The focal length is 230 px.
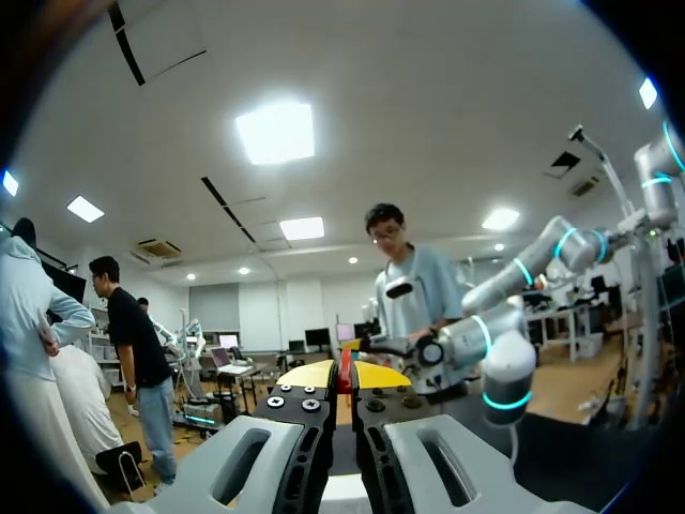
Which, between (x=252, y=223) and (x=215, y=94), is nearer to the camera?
(x=215, y=94)

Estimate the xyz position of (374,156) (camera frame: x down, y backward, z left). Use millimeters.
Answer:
(-1060, -2052, -259)

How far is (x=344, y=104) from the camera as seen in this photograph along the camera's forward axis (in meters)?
1.420

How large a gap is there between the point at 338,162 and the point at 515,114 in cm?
191.0

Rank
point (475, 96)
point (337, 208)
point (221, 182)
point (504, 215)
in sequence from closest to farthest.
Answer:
point (475, 96) < point (221, 182) < point (337, 208) < point (504, 215)

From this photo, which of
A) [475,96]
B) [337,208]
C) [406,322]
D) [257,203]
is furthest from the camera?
[337,208]

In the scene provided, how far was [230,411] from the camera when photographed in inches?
75.74

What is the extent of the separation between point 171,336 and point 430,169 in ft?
11.353

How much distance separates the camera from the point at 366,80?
1.222 metres

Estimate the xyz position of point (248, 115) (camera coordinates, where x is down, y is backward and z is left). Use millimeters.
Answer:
(-1095, -1283, 725)

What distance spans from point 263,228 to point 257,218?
0.287 m

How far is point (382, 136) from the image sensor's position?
1.798 meters

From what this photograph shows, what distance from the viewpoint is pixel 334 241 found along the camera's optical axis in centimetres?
390.6

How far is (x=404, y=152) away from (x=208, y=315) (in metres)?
5.297

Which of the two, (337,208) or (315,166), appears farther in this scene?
(337,208)

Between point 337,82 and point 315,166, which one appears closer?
point 337,82

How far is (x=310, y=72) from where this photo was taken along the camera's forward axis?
1102 mm

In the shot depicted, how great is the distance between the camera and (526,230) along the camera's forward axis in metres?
4.369

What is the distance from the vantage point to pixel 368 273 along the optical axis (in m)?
4.742

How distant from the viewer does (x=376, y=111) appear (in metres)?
1.523

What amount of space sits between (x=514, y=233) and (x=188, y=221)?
6356 mm

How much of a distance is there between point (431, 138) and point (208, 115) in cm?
197.0

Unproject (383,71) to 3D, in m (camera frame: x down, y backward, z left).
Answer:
(-1.352, -1.143, -0.251)
